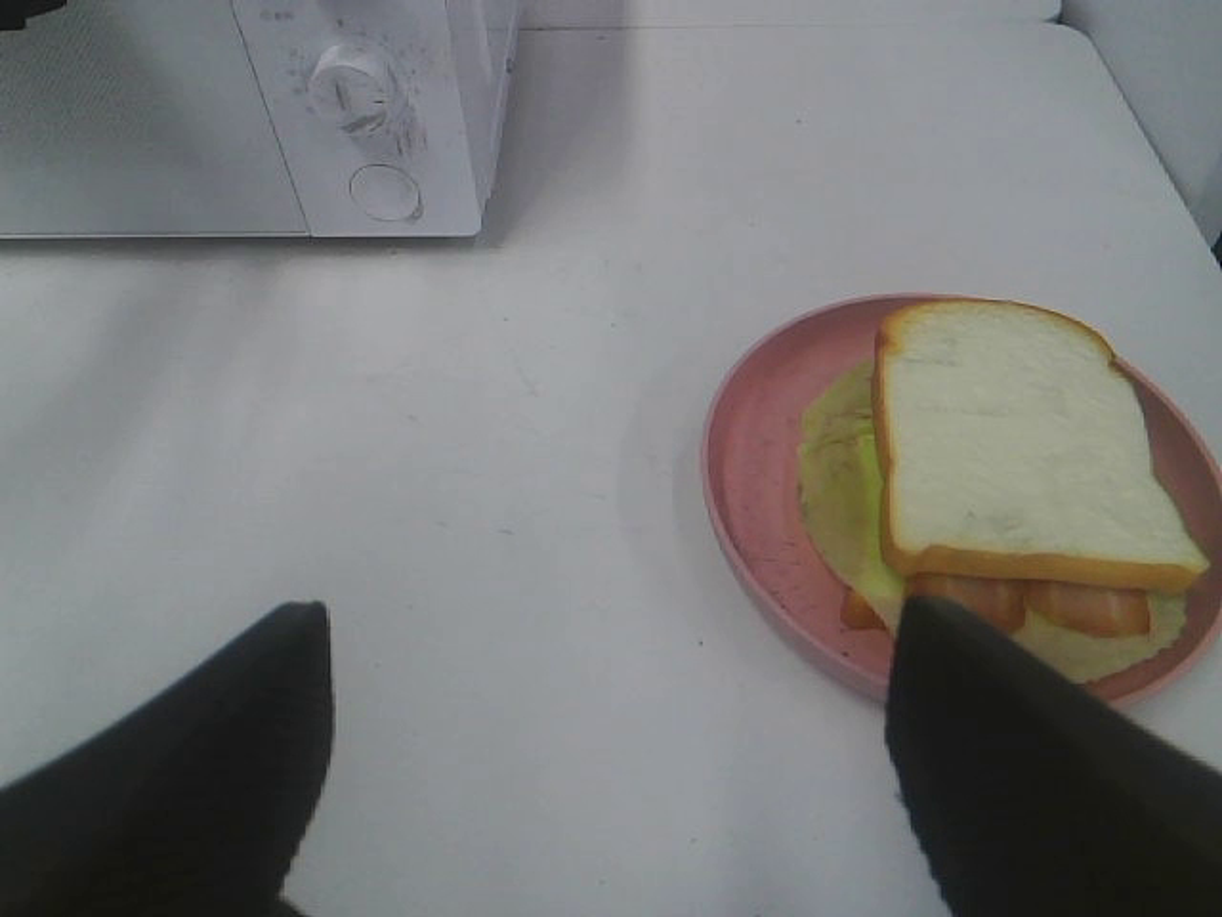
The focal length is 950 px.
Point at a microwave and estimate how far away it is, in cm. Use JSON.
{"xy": [159, 115], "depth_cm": 46.4}
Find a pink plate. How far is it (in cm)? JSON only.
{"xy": [753, 434], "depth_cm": 44.2}
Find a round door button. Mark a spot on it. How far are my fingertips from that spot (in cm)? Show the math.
Where the fingertips would meet: at (611, 671), depth ≈ 12.0 cm
Round door button: at (384, 191), depth ≈ 49.4 cm
Forward = object depth − fingertip depth = 49.4 − 12.0 = 37.4 cm
Right of the fingertips ≈ -11.6 cm
Down from the fingertips ≈ -15.1 cm
Total distance = √(forward² + right² + down²) = √(37.4² + (-11.6)² + (-15.1)²) = 42.0 cm
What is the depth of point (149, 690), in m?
0.38
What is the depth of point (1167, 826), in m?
0.07
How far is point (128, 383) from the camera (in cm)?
48.1
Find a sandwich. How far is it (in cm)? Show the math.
Location: (978, 469)
Edges: (830, 567), (1144, 432)
Apparent size = √((1144 − 830)² + (567 − 432)²) = 342 px
Physical size ≈ 13.3 cm
Depth = focal length × physical size / apparent size = 950 × 13.3 / 342 = 36.9 cm
